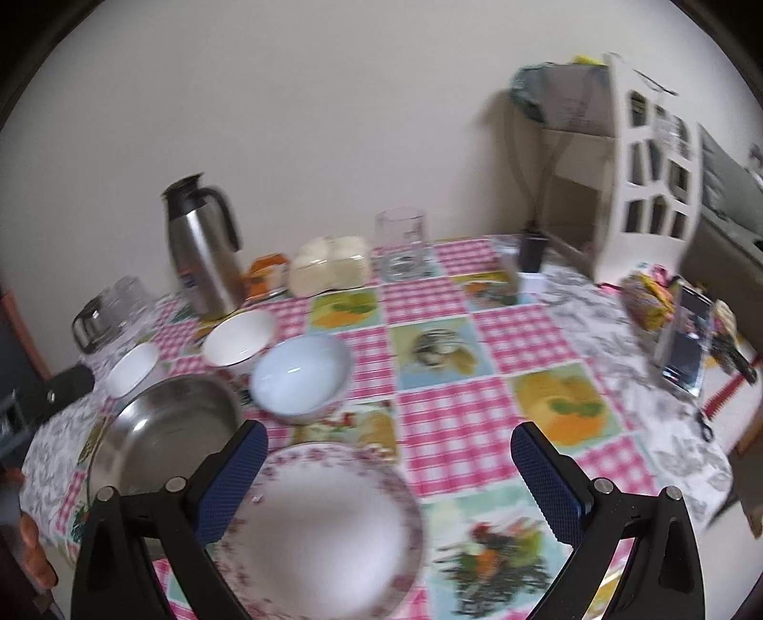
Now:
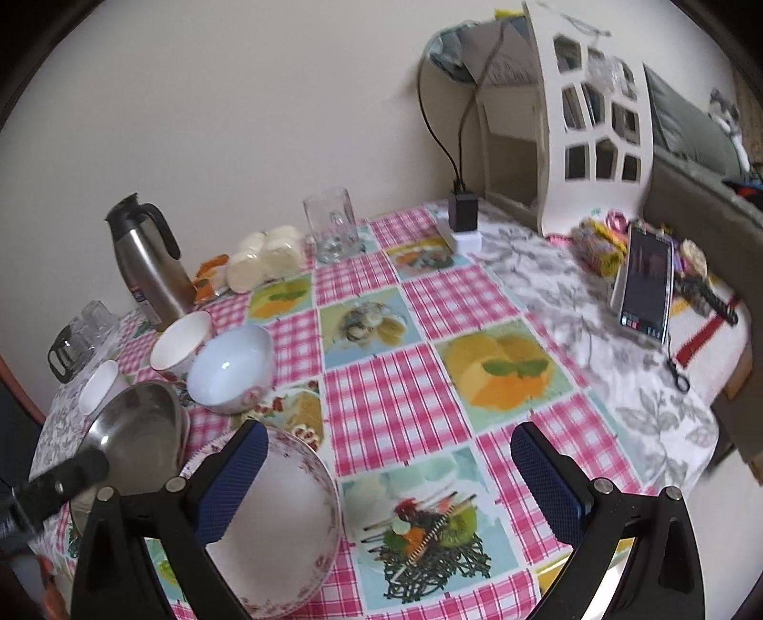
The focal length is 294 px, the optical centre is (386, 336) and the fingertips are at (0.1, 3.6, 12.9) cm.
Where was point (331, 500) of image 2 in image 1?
[413, 521]
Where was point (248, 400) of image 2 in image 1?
[322, 414]
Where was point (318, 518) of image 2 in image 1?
[396, 538]
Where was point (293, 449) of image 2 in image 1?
[372, 468]
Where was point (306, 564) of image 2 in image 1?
[381, 583]
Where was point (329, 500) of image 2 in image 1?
[411, 522]
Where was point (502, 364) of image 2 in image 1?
[565, 403]
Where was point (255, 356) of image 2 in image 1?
[329, 369]
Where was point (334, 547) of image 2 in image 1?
[415, 568]
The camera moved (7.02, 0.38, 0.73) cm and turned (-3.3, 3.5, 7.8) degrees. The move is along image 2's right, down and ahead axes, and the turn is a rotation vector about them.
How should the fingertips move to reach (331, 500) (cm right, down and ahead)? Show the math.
In image 1: (413, 521)
Lens distortion: too large to triangulate
Depth ~ 19.7 cm
Right of the camera ~ -4.3 cm
Down from the camera ~ 12.6 cm
Offset = (right, down, depth) - fingertips = (-4.3, 12.6, 19.7) - (0.1, 3.6, 12.9) = (-4.4, 9.0, 6.8) cm
Between the fingers? no
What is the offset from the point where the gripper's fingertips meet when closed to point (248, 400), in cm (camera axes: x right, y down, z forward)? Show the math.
In image 1: (322, 414)
Lens distortion: too large to triangulate
Depth ~ 25.9 cm
Right of the camera ~ -13.5 cm
Down from the camera ~ 6.3 cm
Offset = (right, down, depth) - fingertips = (-13.5, 6.3, 25.9) - (0.1, 3.6, 12.9) = (-13.6, 2.7, 13.0) cm
Between the fingers? no
